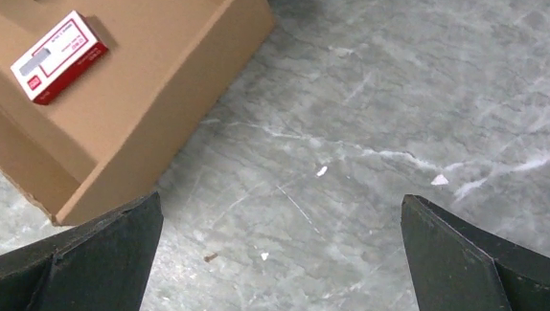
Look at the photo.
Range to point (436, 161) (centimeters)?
25.9
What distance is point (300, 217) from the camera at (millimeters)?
274
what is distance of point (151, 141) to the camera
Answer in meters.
0.265
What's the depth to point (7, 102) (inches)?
13.6
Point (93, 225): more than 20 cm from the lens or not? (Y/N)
N.
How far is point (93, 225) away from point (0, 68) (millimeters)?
311
